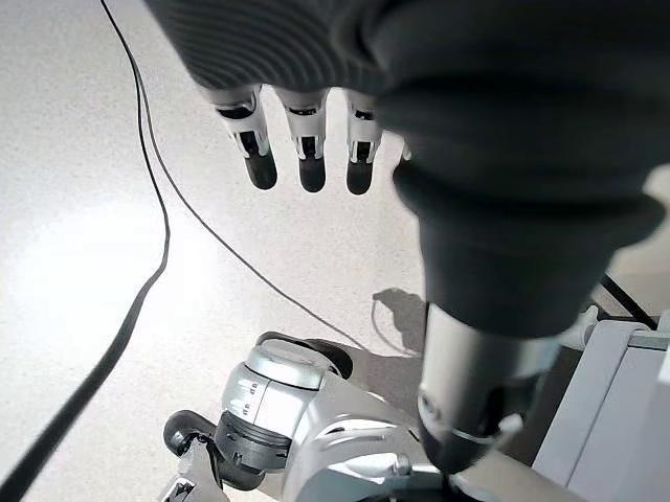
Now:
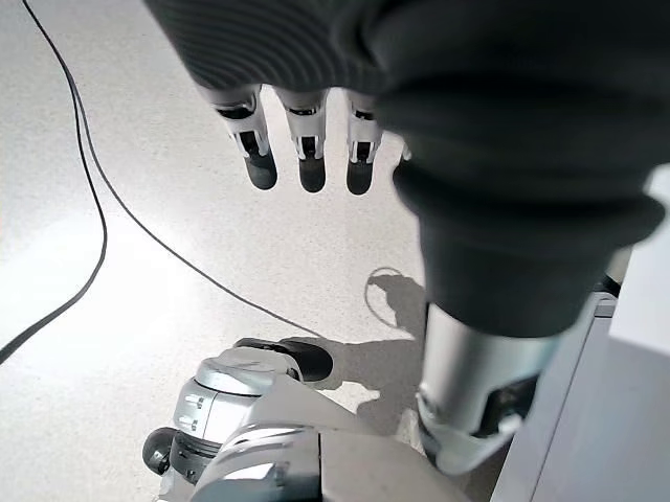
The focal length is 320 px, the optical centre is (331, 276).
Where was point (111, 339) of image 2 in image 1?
[145, 318]
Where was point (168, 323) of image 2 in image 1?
[199, 309]
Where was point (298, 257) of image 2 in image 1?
[329, 258]
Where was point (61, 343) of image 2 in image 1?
[98, 317]
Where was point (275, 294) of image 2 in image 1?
[303, 292]
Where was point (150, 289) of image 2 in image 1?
[186, 274]
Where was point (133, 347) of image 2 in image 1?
[165, 328]
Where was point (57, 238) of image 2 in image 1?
[106, 218]
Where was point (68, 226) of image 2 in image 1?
[118, 207]
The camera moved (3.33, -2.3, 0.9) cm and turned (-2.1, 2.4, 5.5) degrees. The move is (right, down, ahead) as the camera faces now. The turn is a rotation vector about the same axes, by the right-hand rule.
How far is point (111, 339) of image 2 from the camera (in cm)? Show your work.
Same point in image 1: (145, 318)
Lens distortion: small
Corrected for the turn = (145, 318) rotated by (2.1, -2.4, -5.5) degrees = (132, 326)
Parallax in x = 132 - 111 = 21 px
Pixels from centre = 132 - 331 = -199 px
Depth = (focal length × move right - pixels from centre × move ahead) / parallax = (320 × 3.33 - (-199) × 0.9) / 21 = (1065.6 - (-179.1)) / 21 = 1244.7 / 21 = 59.3 cm
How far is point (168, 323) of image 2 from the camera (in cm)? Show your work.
Same point in image 1: (199, 309)
Lens distortion: small
Corrected for the turn = (199, 309) rotated by (2.1, -2.4, -5.5) degrees = (187, 311)
Parallax in x = 187 - 168 = 19 px
Pixels from centre = 187 - 331 = -144 px
Depth = (focal length × move right - pixels from centre × move ahead) / parallax = (320 × 3.33 - (-144) × 0.9) / 19 = (1065.6 - (-129.6)) / 19 = 1195.2 / 19 = 62.9 cm
